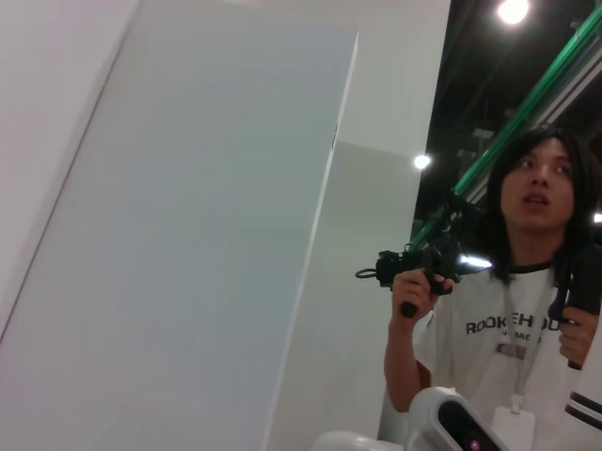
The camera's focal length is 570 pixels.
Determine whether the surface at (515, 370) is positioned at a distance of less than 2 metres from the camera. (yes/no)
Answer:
Yes.
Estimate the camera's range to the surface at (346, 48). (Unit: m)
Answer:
0.978
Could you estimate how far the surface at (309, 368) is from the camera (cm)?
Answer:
174.5
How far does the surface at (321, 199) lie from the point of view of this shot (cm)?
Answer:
89.0
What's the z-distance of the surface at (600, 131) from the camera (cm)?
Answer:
353.9
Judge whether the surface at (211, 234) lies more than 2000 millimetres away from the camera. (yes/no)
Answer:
No.
